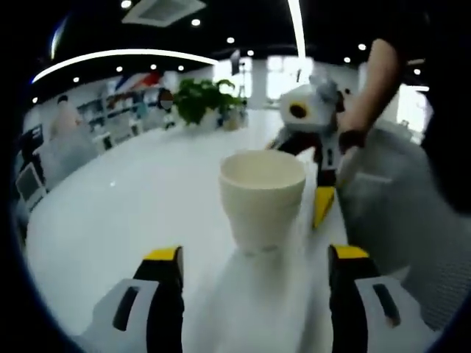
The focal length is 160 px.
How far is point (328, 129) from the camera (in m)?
0.192
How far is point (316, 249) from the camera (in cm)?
18.2
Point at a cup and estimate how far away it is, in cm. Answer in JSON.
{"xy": [263, 218], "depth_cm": 11.4}
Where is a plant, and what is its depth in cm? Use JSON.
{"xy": [195, 97], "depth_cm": 59.8}
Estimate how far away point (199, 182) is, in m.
0.334
